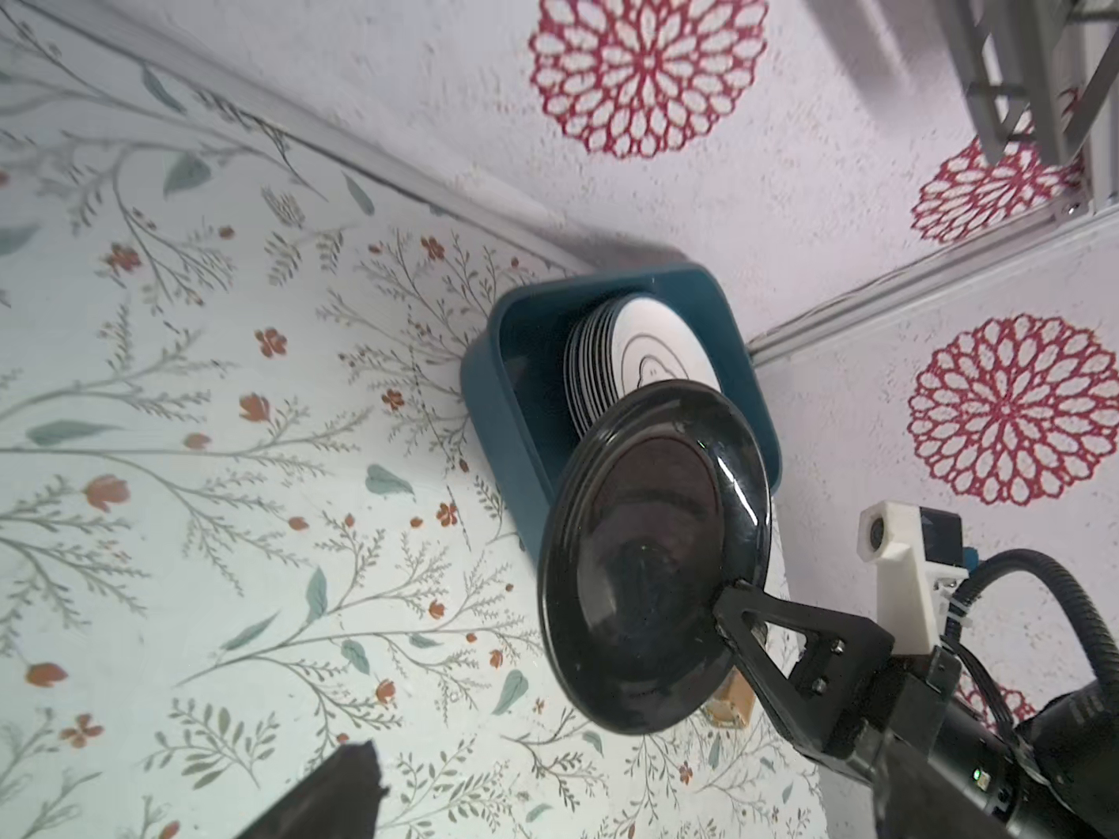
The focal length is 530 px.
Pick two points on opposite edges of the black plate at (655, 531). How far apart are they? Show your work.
True span: about 14.8 cm
Edges: (594, 721), (713, 390)
Apparent span = sqrt((713 - 594)^2 + (721 - 390)^2) = 352 px
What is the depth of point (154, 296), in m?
0.277
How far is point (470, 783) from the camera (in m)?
0.341
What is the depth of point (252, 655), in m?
0.273
